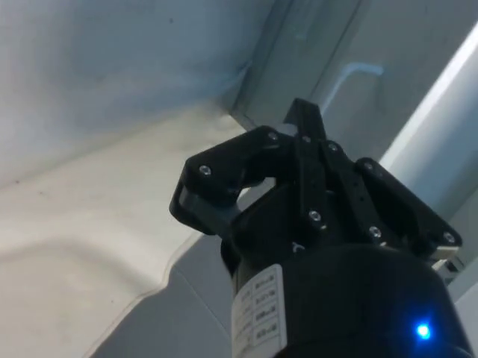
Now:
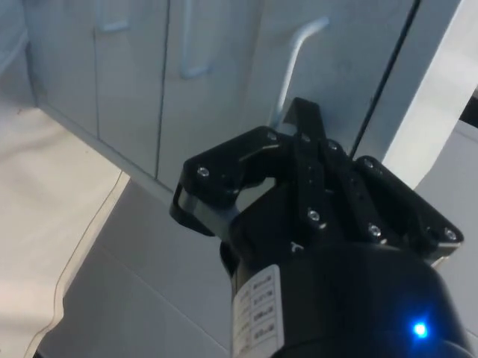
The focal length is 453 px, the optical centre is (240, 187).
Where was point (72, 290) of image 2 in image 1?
hidden
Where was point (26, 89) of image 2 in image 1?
[233, 99]
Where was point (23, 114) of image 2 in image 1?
[222, 116]
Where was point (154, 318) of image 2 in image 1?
[191, 320]
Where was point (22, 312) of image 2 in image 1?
[144, 273]
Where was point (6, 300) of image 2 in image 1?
[140, 258]
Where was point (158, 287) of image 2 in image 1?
[202, 292]
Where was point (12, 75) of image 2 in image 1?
[232, 87]
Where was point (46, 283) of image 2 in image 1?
[167, 255]
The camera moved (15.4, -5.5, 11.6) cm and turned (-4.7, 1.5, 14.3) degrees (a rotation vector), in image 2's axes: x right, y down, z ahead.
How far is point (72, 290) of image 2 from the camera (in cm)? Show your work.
Same point in image 1: hidden, so can't triangulate
Depth by eye ≈ 148.8 cm
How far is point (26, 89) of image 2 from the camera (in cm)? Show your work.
Same point in image 1: (233, 99)
Lens distortion: small
With the camera's turn undone = (233, 99) rotated by (4.7, -1.5, -14.3) degrees = (194, 66)
Disparity in x = 194 − 26 = 168 px
Pixels from centre = 194 − 240 = -46 px
Depth = (focal length × move right − pixels from centre × move ahead) ÷ disparity = (453 × 15.4 − (-46) × 11.6) ÷ 168 = (6976.2 − (-533.6)) ÷ 168 = 7509.8 ÷ 168 = 44.7 cm
